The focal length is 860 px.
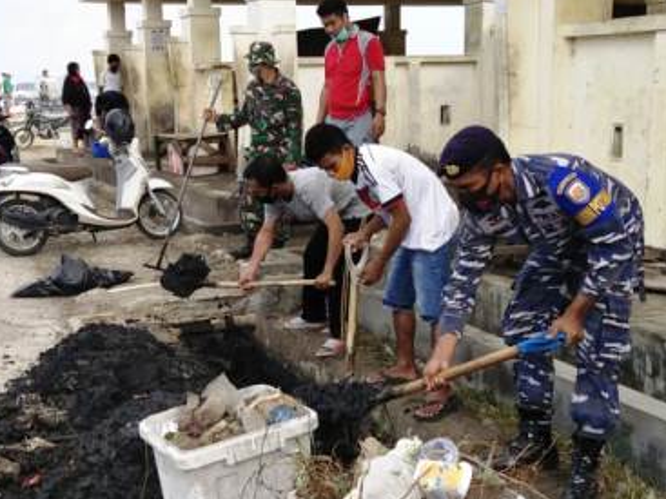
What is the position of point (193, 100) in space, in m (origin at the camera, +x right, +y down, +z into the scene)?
(-2.22, -2.38, 14.00)

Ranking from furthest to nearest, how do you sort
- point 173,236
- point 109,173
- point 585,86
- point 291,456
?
point 109,173
point 173,236
point 585,86
point 291,456

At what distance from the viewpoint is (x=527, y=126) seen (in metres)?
6.80

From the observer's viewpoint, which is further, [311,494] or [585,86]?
[585,86]

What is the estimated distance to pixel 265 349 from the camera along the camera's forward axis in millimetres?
6338

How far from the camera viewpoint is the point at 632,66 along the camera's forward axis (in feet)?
19.2

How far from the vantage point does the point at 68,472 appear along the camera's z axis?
4115mm

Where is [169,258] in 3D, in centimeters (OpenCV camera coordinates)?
(-168, 9, 909)

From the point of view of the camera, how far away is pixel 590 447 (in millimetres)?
3381

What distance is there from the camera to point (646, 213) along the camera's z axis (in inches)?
230

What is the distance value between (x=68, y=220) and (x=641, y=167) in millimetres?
6167

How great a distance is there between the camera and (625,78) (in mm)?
5924

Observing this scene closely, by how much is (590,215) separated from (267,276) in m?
4.04

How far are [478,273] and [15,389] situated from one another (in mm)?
3234

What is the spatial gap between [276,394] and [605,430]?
51.0 inches

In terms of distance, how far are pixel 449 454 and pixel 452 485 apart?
0.19 meters

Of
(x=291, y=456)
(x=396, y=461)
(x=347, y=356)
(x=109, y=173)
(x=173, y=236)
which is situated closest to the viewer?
(x=396, y=461)

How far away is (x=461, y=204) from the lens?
351 cm

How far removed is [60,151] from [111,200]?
6.22 meters

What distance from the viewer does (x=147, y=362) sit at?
5.61 m

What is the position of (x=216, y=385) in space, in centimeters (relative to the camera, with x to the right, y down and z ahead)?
(-44, 52, 337)

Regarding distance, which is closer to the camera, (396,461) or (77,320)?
(396,461)

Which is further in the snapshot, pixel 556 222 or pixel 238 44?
pixel 238 44
